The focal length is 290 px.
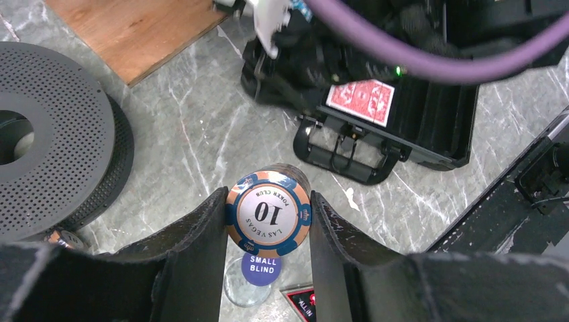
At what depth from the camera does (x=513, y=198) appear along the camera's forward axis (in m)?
0.445

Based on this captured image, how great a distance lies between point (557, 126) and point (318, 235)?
0.618m

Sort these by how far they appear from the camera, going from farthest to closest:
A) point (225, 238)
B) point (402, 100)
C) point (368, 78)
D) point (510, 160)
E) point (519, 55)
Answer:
1. point (510, 160)
2. point (402, 100)
3. point (368, 78)
4. point (519, 55)
5. point (225, 238)

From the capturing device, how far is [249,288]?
344mm

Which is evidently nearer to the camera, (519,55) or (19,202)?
(519,55)

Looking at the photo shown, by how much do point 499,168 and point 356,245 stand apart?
1.620 ft

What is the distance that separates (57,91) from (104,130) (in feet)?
0.203

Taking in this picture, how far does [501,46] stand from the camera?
0.561ft

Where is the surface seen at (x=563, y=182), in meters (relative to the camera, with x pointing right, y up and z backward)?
(0.444, -0.032, -0.455)

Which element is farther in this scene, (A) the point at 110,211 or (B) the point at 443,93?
(B) the point at 443,93

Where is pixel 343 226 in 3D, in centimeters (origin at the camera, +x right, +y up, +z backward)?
(2.0, -2.1, -9.6)

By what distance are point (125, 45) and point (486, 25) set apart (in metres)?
0.384

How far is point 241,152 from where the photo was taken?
0.379 metres

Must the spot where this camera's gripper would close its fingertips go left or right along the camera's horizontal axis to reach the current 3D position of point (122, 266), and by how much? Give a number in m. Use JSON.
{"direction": "left", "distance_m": 0.018}

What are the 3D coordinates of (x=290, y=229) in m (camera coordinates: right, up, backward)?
(0.003, -0.029, -0.129)

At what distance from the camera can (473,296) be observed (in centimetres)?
3.1

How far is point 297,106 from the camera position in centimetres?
30.8

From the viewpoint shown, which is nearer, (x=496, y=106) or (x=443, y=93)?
(x=443, y=93)

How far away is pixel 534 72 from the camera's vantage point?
0.512 m

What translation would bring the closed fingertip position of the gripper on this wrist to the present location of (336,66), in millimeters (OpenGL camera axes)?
(50, 98, -94)

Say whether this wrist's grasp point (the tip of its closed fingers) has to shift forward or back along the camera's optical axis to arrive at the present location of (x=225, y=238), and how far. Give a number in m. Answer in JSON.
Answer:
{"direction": "back", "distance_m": 0.042}

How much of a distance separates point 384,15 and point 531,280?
18.8cm

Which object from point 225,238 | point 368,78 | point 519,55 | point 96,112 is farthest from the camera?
point 96,112

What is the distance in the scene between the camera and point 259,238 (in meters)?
0.130

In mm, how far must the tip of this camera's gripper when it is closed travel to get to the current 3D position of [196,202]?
232

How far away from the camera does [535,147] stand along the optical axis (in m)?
0.474

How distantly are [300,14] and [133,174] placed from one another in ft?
0.855
